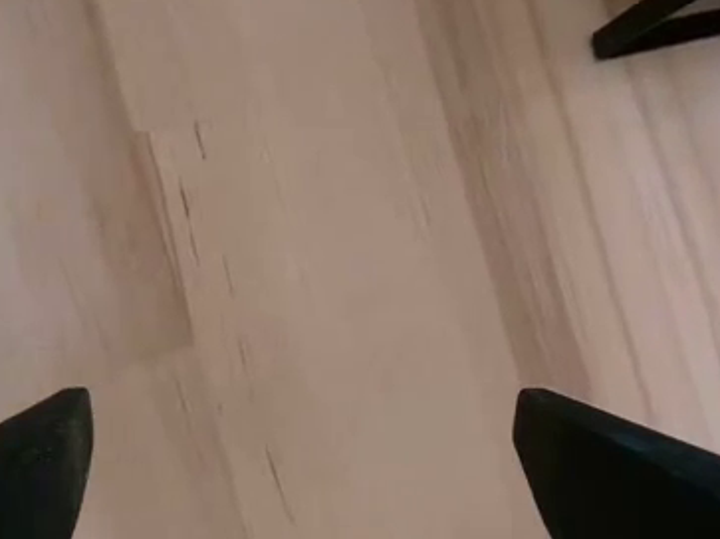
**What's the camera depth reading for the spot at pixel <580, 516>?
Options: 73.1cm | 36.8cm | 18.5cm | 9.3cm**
9.3cm

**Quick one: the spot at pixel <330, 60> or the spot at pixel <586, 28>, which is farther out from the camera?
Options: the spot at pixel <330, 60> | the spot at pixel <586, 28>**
the spot at pixel <586, 28>

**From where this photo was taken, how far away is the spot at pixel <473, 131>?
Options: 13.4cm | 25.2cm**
25.2cm

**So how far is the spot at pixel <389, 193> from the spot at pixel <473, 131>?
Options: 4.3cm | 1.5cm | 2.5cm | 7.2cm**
4.3cm

